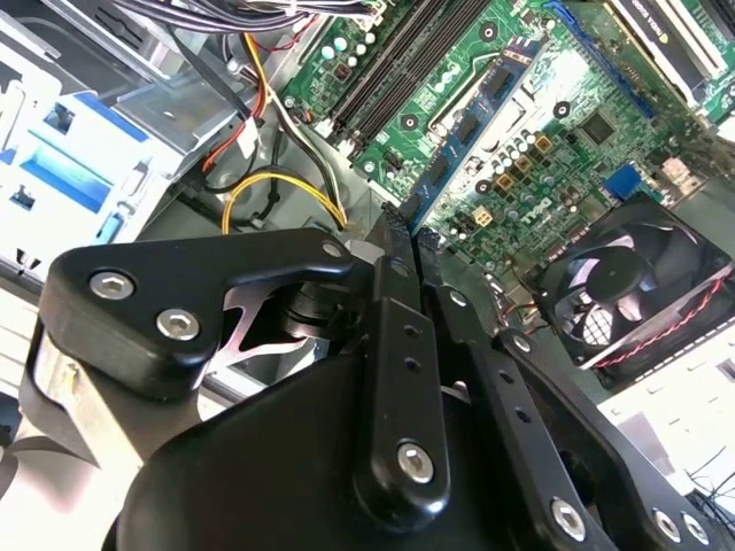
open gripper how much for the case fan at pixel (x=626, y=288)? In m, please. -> 0.092 m
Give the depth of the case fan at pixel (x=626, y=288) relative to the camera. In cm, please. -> 25.7 cm
